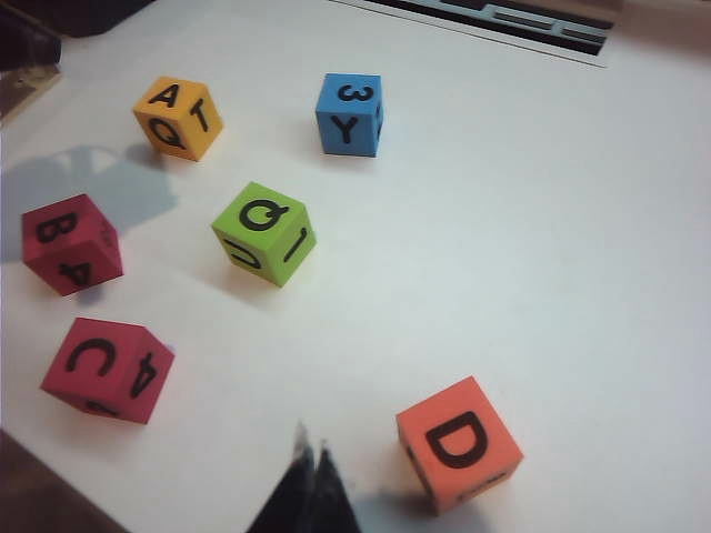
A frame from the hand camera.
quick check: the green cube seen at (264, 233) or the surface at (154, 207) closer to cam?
the green cube seen at (264, 233)
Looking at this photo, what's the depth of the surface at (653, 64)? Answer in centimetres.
about 49.9 cm
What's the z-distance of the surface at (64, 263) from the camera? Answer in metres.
about 0.386 m
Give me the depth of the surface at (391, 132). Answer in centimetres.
about 48.0 cm
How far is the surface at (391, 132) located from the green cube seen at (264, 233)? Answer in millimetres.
about 184 mm
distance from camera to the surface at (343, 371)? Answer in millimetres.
about 353 mm
